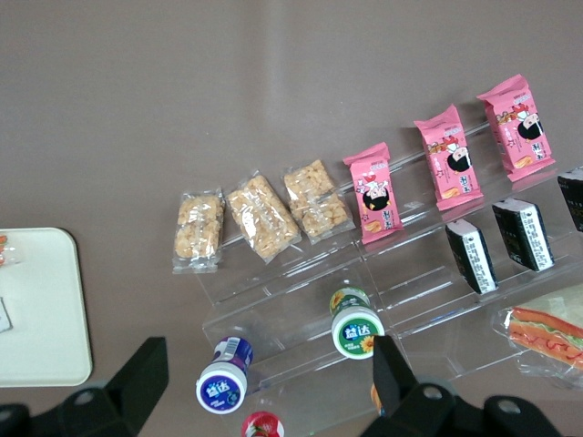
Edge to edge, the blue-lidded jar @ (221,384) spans 5 cm.
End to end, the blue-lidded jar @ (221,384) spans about 9 cm.
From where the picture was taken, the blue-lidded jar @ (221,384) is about 39 cm away.
